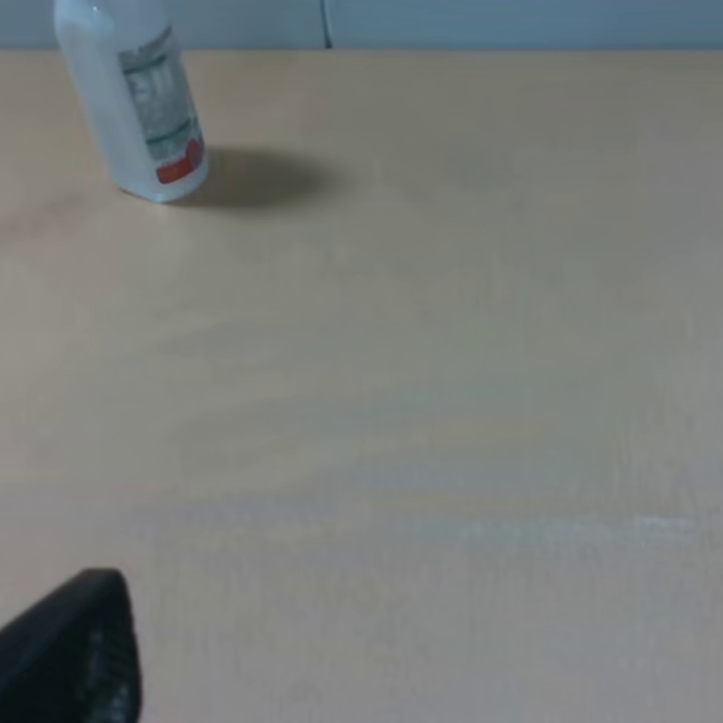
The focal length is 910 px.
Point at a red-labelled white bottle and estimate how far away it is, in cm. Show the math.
Location: (122, 53)
Endpoints: (85, 111), (184, 75)
Apparent span = √((184 − 85)² + (111 − 75)²) = 105 px
True span ≈ 5.7 cm
Depth = focal length × true span / apparent span = 910 × 5.7 / 105 = 49.4 cm
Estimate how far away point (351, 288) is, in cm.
48.7
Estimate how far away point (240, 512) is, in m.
0.397
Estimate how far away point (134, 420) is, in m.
0.429
